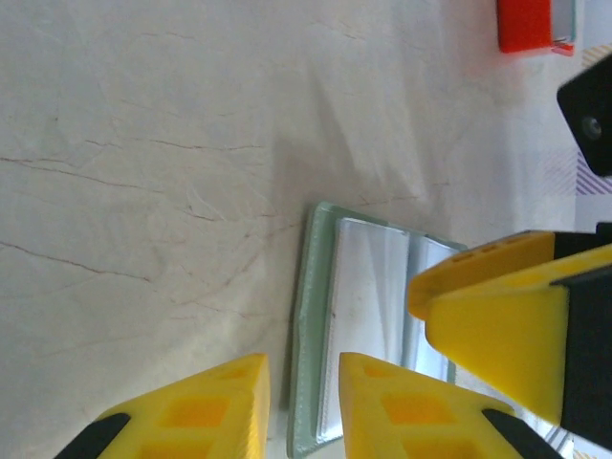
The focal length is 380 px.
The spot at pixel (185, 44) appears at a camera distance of 119 mm.
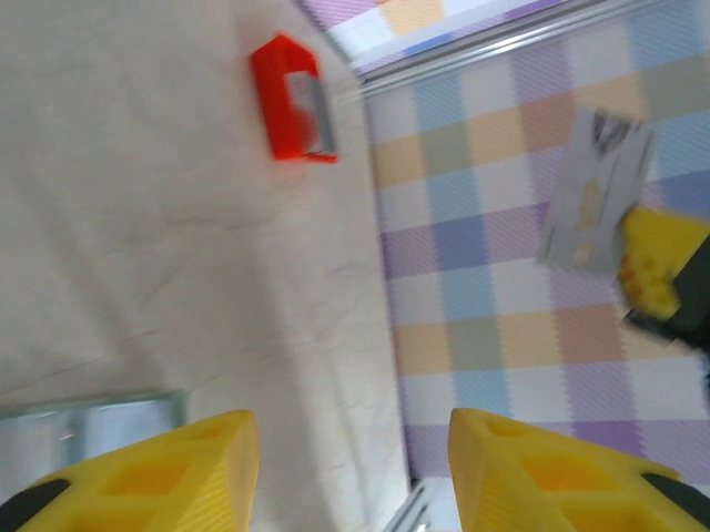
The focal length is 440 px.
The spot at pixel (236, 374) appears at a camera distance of 360 mm.
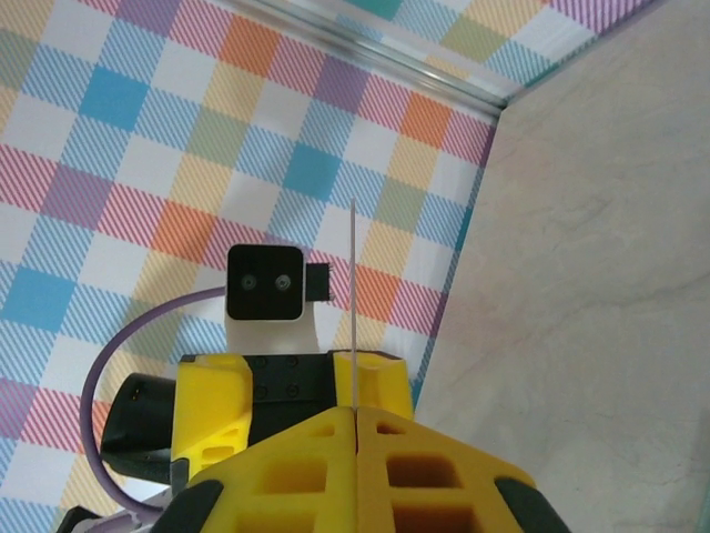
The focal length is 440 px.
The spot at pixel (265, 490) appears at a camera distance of 67 mm.
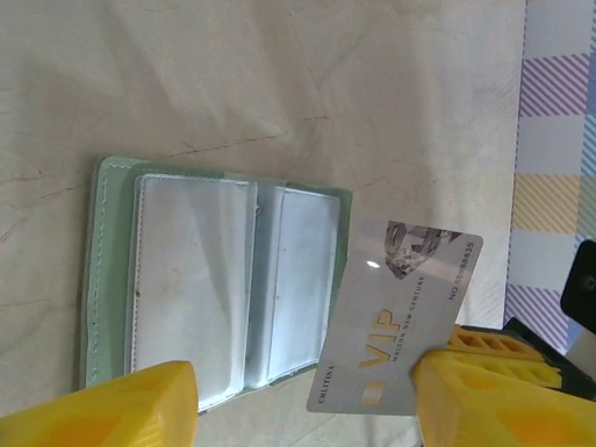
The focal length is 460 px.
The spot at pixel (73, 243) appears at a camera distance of 149 mm.
